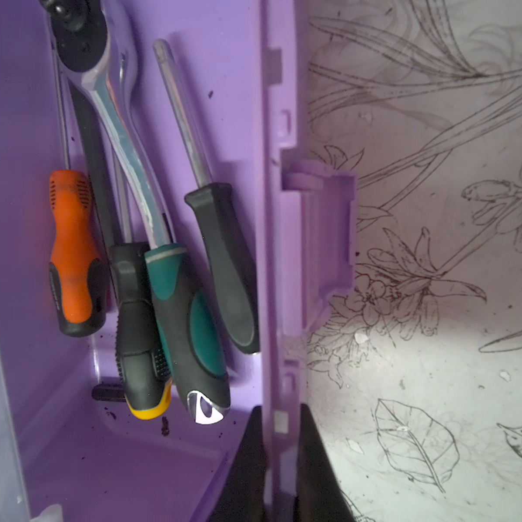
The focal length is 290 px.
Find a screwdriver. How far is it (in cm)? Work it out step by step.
Location: (232, 274)
Edge pixels: (185, 202), (231, 188)
Span in the image = √((231 − 185)² + (202 − 188)²) = 48 px
True span ≈ 2.1 cm
Depth = focal length × true span / span in the image = 290 × 2.1 / 48 = 12.7 cm
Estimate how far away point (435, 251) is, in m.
0.125
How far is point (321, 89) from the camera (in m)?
0.127
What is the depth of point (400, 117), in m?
0.120
